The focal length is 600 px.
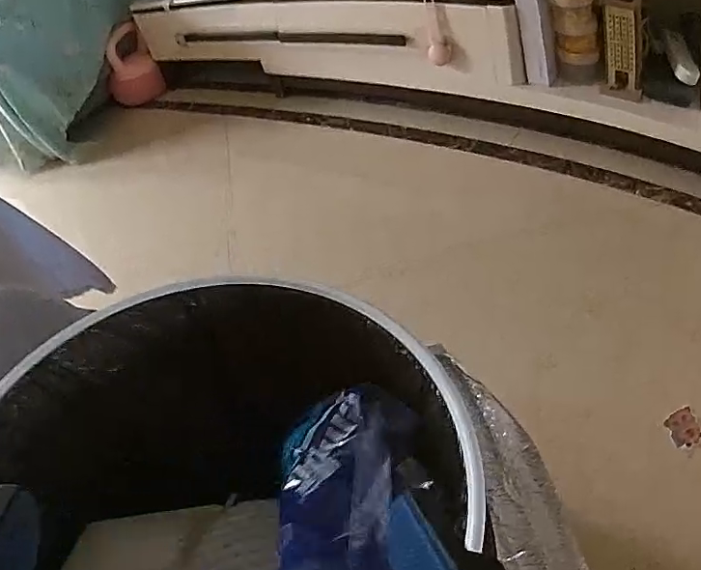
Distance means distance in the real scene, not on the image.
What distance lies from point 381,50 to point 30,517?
47.02 inches

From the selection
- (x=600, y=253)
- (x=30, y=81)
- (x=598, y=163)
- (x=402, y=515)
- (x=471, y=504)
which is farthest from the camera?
(x=30, y=81)

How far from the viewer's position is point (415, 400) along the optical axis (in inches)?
7.42

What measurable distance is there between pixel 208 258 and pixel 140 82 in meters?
0.805

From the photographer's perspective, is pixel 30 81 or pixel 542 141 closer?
pixel 542 141

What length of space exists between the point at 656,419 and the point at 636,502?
11.2 cm

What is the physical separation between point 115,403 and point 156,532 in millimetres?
58

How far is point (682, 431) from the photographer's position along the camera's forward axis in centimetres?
62.6

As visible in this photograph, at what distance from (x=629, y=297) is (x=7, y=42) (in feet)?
4.933

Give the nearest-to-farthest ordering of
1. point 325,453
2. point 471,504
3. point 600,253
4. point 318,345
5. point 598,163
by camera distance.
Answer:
1. point 471,504
2. point 325,453
3. point 318,345
4. point 600,253
5. point 598,163

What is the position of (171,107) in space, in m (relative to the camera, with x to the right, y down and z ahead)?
(-0.473, -0.497, 1.542)

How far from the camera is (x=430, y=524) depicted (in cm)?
9.9

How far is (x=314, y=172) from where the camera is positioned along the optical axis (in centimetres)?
115.9

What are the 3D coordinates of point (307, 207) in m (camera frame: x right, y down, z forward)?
(-0.076, -0.141, 1.082)

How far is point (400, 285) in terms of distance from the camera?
0.893 m

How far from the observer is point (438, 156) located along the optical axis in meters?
1.108

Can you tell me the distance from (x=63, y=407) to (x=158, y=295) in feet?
0.202

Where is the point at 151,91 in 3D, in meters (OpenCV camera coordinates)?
(-0.545, -0.565, 1.577)

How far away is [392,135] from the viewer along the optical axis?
46.87 inches

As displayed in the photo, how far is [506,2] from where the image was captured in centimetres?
94.3

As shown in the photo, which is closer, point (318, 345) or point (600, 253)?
point (318, 345)

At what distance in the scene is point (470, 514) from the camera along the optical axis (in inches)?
5.72

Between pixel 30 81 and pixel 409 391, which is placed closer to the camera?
pixel 409 391
